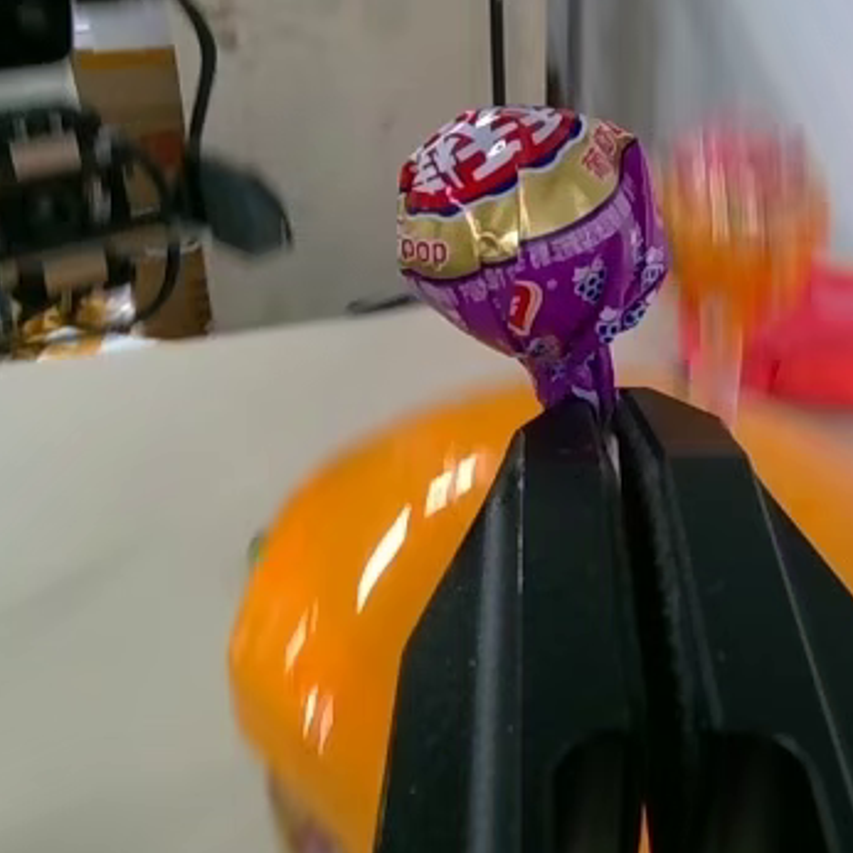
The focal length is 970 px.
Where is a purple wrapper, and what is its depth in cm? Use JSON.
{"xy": [533, 230], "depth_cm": 9.7}
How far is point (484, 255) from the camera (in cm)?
9.8
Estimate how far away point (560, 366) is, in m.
0.103
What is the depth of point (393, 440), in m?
0.248
